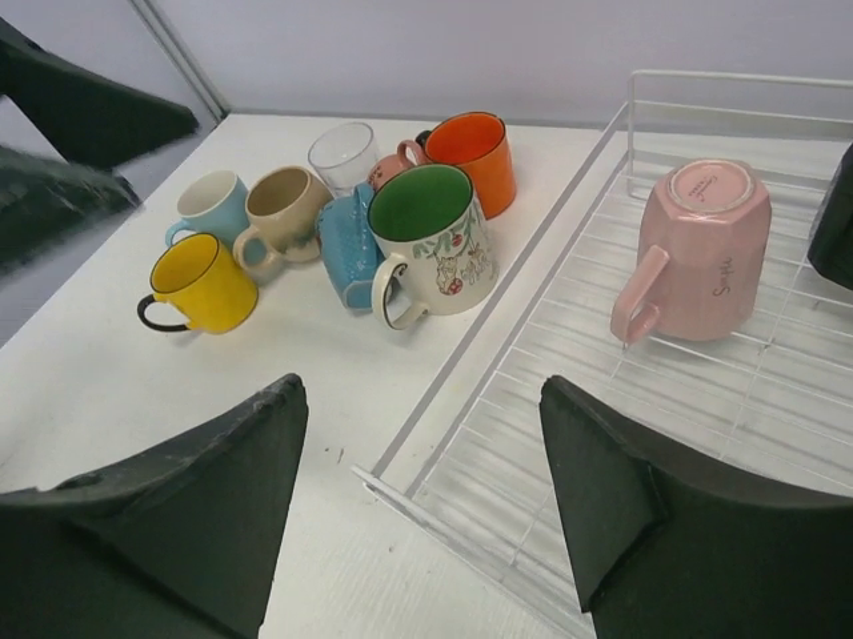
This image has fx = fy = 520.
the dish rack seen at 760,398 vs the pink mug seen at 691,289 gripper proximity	The pink mug.
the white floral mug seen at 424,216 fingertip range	393 millimeters.
